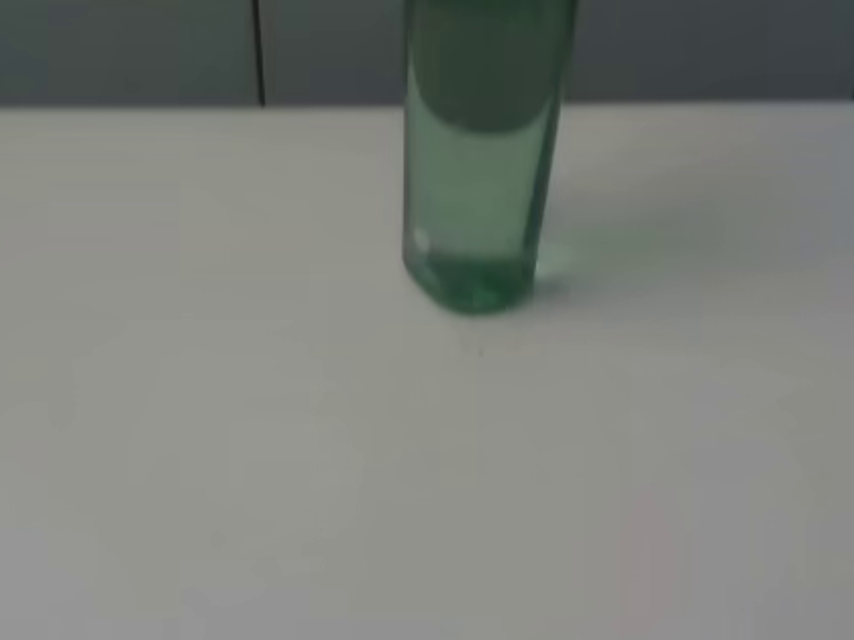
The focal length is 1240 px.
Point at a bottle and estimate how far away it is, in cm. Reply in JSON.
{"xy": [488, 27], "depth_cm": 46.5}
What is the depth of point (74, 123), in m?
0.69
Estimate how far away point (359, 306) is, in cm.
58.9
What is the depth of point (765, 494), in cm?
51.2
